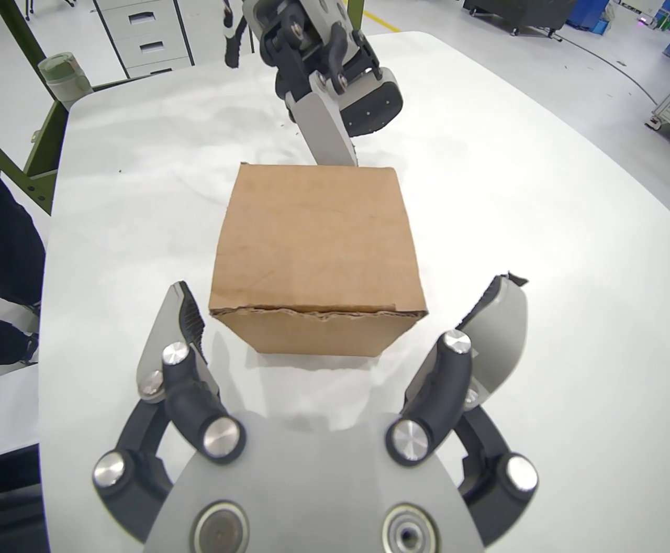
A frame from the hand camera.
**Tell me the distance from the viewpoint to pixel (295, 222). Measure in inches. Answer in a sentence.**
From where the picture was taken, pixel (295, 222) is about 3.8in away.

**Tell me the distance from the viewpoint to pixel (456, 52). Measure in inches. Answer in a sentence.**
From where the picture was taken, pixel (456, 52) is about 15.3in away.

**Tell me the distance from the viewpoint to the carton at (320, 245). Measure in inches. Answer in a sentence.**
From where the picture was taken, the carton at (320, 245) is about 3.6in away.

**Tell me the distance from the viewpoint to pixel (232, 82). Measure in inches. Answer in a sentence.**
From where the picture was taken, pixel (232, 82) is about 13.0in away.

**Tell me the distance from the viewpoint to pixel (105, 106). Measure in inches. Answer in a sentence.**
From where the picture was taken, pixel (105, 106) is about 12.2in away.

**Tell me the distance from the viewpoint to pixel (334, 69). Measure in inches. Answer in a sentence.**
From where the picture was taken, pixel (334, 69) is about 4.9in away.

